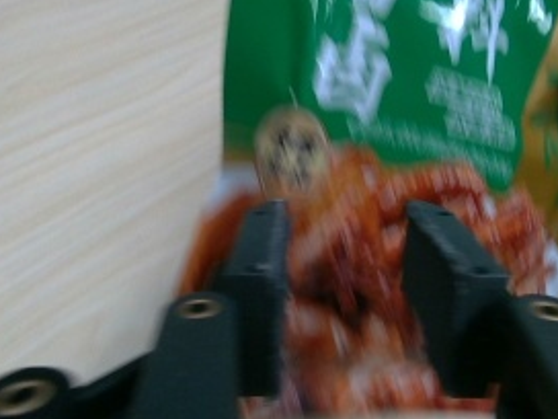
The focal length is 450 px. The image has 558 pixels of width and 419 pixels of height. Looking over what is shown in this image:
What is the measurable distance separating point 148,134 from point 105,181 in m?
0.043

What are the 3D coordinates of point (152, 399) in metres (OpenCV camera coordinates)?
(-0.014, 0.022, 0.052)

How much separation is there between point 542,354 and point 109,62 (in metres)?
0.317

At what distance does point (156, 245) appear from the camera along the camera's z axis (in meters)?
0.218

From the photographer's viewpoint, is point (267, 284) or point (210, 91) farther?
point (210, 91)

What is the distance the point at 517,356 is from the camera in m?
0.063

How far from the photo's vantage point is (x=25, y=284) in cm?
19.8

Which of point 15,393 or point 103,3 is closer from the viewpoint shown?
point 15,393

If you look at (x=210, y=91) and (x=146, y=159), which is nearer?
(x=146, y=159)

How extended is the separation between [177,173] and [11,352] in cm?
11.5

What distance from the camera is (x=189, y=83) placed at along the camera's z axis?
0.305 metres

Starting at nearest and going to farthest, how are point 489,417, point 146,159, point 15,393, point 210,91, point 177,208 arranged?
point 15,393
point 489,417
point 177,208
point 146,159
point 210,91

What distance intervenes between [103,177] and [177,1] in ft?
0.680

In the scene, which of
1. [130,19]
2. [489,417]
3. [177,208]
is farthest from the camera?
[130,19]

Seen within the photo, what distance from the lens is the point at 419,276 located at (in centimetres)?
9.1

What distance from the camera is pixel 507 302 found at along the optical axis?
0.227 ft

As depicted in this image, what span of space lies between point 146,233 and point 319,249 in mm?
110

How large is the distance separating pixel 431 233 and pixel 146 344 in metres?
0.140

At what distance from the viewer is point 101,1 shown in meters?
0.360

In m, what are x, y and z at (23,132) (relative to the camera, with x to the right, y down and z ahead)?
(-0.143, -0.043, 0.256)

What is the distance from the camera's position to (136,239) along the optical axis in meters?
0.219

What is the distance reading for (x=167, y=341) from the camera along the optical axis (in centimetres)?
6.2

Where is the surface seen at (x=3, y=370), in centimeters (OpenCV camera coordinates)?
(-10.4, 6.1, 17.4)
